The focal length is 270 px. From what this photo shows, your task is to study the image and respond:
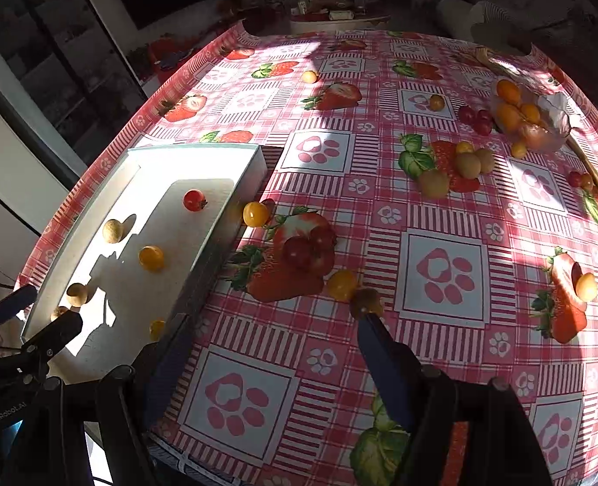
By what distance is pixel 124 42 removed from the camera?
4.576 feet

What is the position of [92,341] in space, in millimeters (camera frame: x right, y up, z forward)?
(-194, -93, 185)

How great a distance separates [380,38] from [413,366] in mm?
629

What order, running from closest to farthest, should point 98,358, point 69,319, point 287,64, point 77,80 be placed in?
point 69,319, point 98,358, point 287,64, point 77,80

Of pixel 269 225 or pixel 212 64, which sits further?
pixel 212 64

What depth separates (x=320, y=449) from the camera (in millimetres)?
128

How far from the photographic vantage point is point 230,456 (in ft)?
0.426

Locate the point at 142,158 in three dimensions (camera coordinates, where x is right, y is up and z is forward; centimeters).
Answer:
(-20.2, 11.3, 29.4)

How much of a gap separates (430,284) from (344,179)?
0.119 m

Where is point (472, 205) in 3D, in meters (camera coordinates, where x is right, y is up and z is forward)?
(0.153, 0.033, 0.198)

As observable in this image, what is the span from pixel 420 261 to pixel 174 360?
0.171 m

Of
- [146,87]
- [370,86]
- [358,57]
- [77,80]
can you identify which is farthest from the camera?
[146,87]

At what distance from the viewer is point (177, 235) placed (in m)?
0.232

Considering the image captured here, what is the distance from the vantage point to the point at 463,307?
0.519ft

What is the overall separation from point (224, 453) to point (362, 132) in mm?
315

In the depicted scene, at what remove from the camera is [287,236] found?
21.5 centimetres

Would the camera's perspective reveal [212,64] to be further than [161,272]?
Yes

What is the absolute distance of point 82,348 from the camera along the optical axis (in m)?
0.182

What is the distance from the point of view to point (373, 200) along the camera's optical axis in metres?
0.219

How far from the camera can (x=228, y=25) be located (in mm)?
2245

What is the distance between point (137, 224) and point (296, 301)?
0.643 ft

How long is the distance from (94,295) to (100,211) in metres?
0.118
